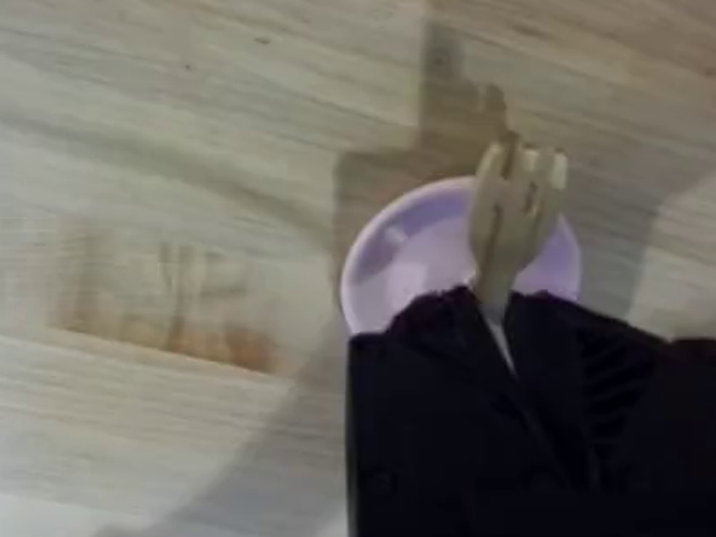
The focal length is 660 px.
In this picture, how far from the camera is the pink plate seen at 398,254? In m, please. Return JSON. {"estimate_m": 0.220}
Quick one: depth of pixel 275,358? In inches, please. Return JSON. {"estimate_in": 9.6}
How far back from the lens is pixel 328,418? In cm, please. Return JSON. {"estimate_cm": 26.2}
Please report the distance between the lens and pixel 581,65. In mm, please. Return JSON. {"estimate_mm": 196}
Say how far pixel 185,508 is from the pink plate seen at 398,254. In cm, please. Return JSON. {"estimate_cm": 15.3}
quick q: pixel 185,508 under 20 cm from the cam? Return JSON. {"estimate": false}
